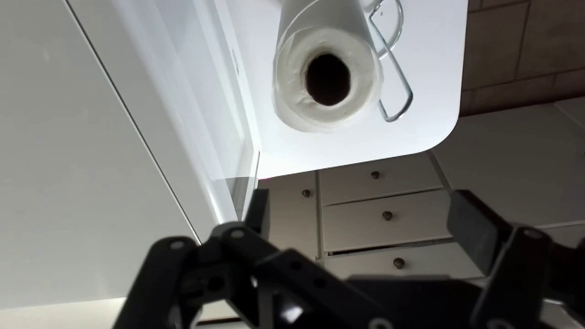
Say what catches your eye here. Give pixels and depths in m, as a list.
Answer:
- silver stand (410,95): 0.594 m

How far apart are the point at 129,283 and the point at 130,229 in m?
0.11

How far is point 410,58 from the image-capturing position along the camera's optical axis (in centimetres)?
55.8

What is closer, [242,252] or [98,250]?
[242,252]

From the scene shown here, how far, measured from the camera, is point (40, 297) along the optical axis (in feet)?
1.49

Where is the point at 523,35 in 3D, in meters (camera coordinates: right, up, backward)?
(0.817, 0.466, -1.204)

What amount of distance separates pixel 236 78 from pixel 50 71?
0.936 ft

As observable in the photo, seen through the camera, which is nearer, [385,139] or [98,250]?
[98,250]

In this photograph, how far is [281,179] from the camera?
50.10 inches

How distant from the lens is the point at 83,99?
0.893ft

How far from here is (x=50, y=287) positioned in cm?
43.9

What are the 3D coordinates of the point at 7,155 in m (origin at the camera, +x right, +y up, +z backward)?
(-0.263, 0.010, -0.307)

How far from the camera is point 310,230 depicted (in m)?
1.07

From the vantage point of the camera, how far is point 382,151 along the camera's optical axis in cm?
67.2

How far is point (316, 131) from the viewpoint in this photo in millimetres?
313

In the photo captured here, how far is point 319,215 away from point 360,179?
195 mm

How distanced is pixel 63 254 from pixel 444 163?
1.08 meters

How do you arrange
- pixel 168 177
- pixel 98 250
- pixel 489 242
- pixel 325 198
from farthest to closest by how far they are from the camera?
pixel 325 198 > pixel 98 250 > pixel 168 177 > pixel 489 242
